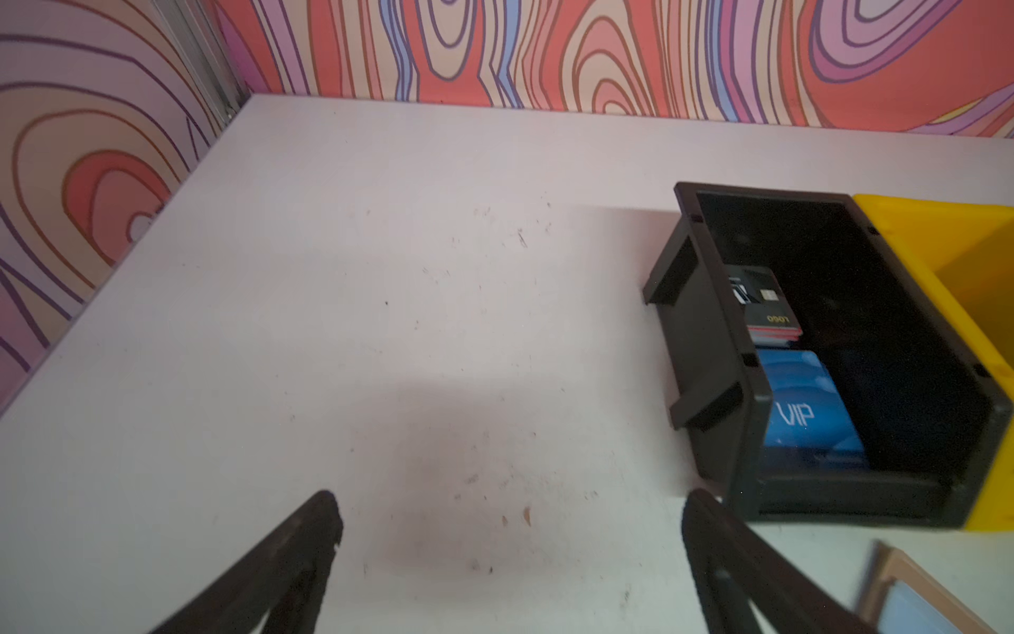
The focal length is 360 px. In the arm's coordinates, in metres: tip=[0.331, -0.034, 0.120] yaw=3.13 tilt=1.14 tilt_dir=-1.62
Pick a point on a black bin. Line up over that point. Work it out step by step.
Black bin: pixel (927, 406)
Where the gripper would land: (491, 562)
Offset right in the picture: about 0.223 m
Offset up in the picture: about 0.058 m
Picture right, in the arm's axes = (cos(yaw), sin(yaw)) = (cos(3.13), sin(3.13)) = (-1.000, 0.012)
Picture up, in the arm's axes = (-sin(yaw), cos(yaw)) = (-0.012, -1.000)
Move = offset right * picture right + offset up * picture up = 0.223 * (-1.000, 0.012) + 0.058 * (-0.012, -1.000) = (-0.224, -0.055) m
Goal = tip + move = (0.331, -0.034) + (-0.224, -0.055) = (0.107, -0.089) m
Distance to move = sqrt((-0.224)^2 + (-0.055)^2) = 0.231 m
Lined up to begin with (within 0.02 m)? 0.231 >= 0.02, so no
